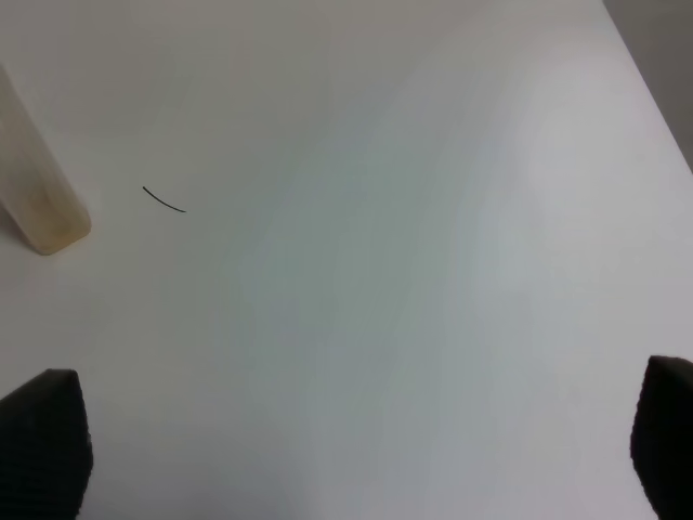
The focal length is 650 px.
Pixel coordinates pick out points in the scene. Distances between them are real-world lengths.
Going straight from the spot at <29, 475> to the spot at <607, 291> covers 39.2 cm.
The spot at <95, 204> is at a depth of 45.0 cm.
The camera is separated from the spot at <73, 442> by 10.0 cm.
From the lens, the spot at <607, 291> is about 41.9 cm away.
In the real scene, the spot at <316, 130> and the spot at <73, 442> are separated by 42.3 cm, point to point.
